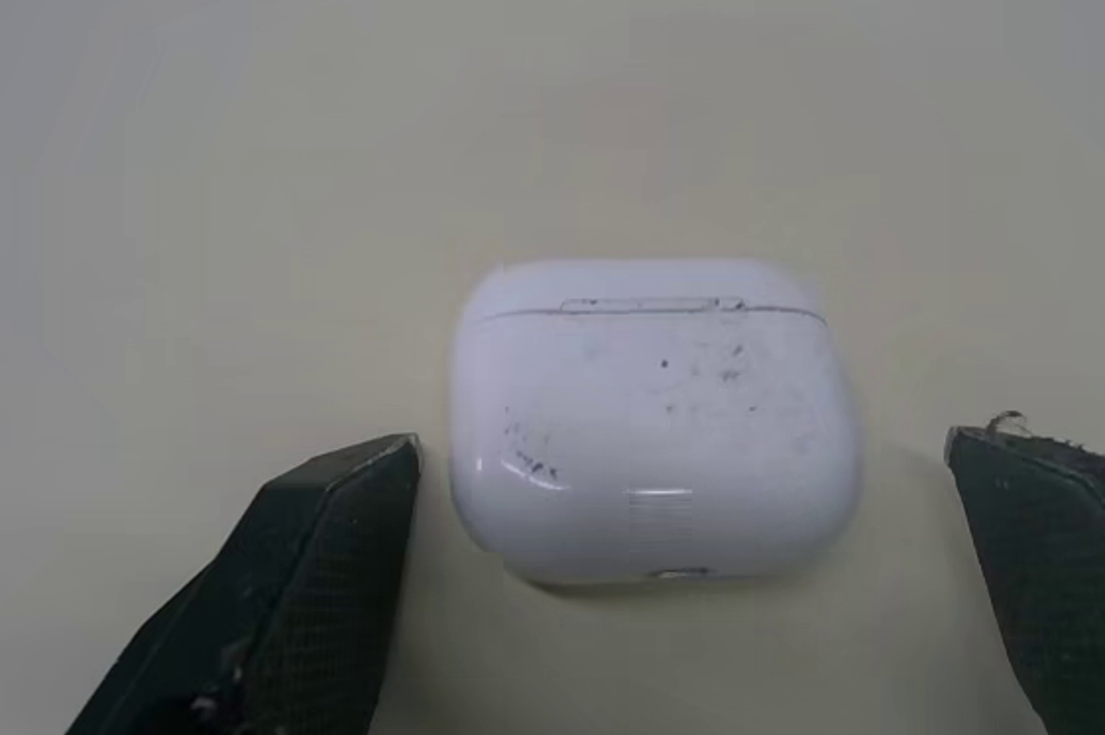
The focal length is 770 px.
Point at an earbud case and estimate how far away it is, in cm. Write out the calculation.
Pixel: (657, 419)
Opposite edges: (449, 423), (858, 423)
Size in pixels = 858 - 449 = 409 px
Physical size ≈ 4.8 cm
Distance = focal length · physical size / size in pixels = 770 · 4.8 / 409 = 9.0 cm
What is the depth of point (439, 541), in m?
0.099
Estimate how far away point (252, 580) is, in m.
0.063
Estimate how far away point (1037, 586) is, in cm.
7.9
